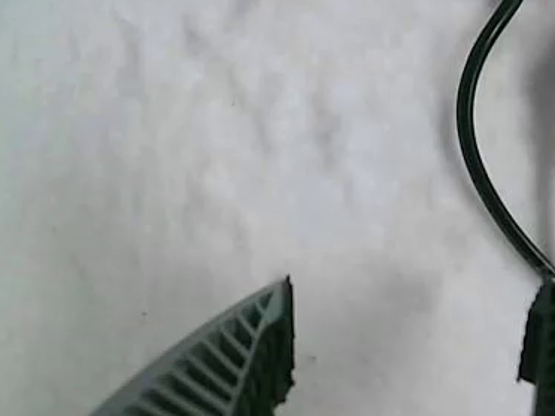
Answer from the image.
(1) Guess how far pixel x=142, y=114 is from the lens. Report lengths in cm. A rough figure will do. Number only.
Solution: 18
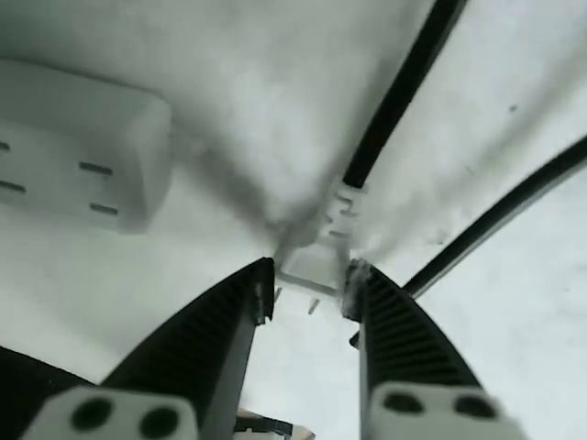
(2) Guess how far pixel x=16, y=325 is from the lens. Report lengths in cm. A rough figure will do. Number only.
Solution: 20
